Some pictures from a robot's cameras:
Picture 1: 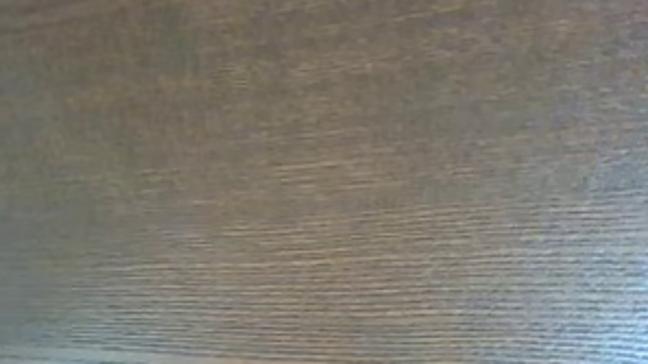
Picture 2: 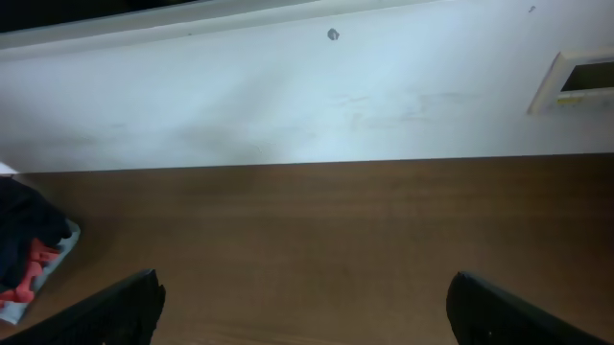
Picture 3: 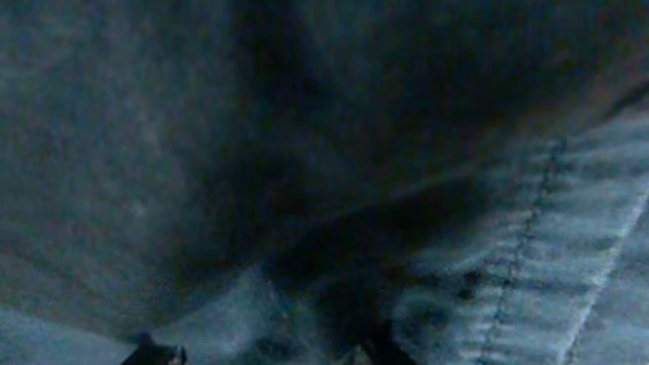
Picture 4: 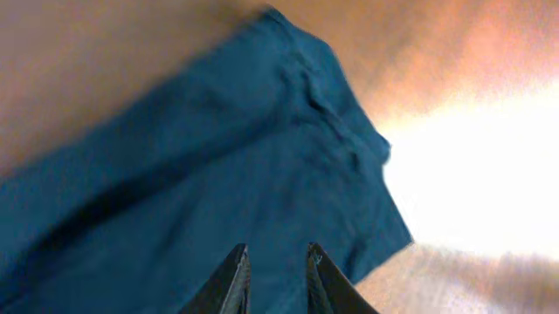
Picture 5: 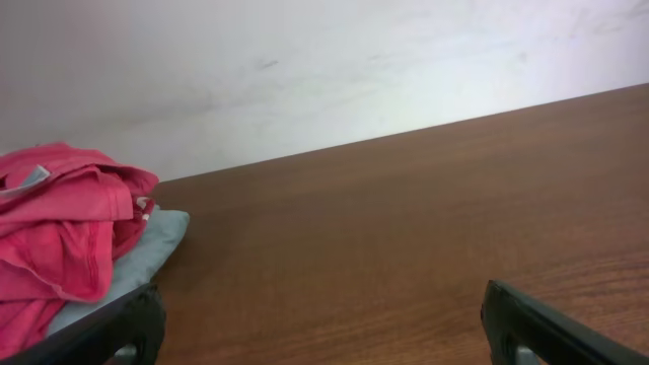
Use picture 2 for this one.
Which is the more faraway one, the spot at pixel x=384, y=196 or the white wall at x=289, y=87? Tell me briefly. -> The spot at pixel x=384, y=196, I'd say.
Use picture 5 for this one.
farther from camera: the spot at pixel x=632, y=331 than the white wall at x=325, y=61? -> no
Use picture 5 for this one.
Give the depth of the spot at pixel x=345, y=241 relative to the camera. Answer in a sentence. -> That's 38.4 cm.
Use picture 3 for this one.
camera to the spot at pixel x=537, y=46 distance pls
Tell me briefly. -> Roughly 7.2 cm from the viewpoint.
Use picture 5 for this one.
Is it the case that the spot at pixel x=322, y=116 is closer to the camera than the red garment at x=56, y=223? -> no
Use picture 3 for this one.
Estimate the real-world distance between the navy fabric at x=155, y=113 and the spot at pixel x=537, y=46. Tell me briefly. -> Looks like 5.4 cm.
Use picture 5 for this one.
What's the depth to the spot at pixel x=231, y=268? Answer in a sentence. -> Its depth is about 37.5 cm.
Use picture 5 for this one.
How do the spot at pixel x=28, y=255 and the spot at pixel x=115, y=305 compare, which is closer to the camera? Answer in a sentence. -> The spot at pixel x=115, y=305 is nearer the lens.
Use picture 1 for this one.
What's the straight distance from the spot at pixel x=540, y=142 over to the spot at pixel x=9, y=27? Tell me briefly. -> Around 20.2 cm, point to point.
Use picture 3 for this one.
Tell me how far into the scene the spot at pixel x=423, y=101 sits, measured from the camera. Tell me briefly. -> Estimated at 7.7 cm.
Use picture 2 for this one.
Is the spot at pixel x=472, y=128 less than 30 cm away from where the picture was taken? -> no
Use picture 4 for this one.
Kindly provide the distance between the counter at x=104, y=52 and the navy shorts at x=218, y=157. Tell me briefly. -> About 15.5 cm, straight-line.
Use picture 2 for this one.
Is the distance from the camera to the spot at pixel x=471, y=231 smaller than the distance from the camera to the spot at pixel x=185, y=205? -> yes
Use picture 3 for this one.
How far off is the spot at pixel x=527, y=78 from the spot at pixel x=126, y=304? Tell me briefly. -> Looks like 7.7 cm.
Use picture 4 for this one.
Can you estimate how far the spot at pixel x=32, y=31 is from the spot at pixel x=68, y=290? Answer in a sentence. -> I get 24.2 cm.
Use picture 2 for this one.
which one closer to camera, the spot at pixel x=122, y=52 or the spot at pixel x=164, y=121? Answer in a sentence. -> The nearer one is the spot at pixel x=122, y=52.
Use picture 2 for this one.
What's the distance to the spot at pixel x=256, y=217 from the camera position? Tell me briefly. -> 71.4 cm, roughly.
